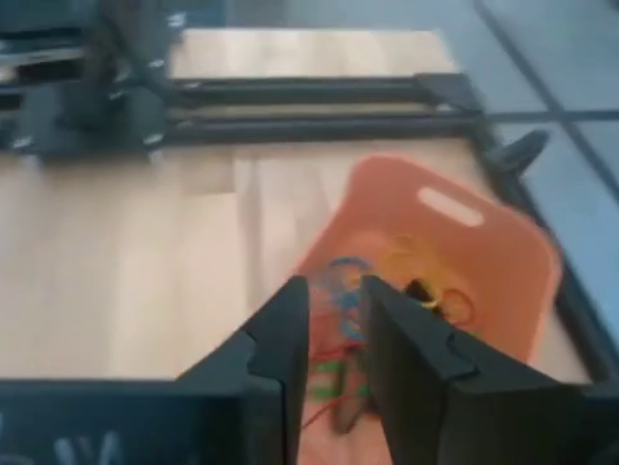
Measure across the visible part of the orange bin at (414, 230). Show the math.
Real span ~ 16.1 cm
Edges: (300, 264), (556, 255)
Apparent span = sqrt((556 - 300)**2 + (264 - 255)**2) = 256 px
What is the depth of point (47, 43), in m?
0.15
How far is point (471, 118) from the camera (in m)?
0.42
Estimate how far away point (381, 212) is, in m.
0.33
